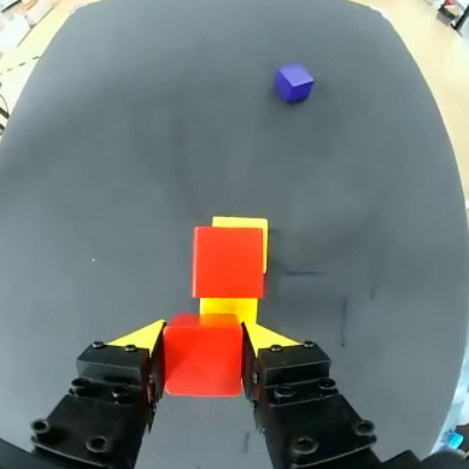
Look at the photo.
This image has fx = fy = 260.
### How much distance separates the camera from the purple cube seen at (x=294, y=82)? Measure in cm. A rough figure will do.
22 centimetres

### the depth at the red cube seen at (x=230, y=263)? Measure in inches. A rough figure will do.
4 inches

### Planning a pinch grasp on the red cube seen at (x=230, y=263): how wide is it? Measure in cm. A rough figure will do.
3 centimetres

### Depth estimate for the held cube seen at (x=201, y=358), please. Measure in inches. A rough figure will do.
3 inches

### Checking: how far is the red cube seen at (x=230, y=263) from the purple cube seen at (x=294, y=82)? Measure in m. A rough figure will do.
0.22 metres

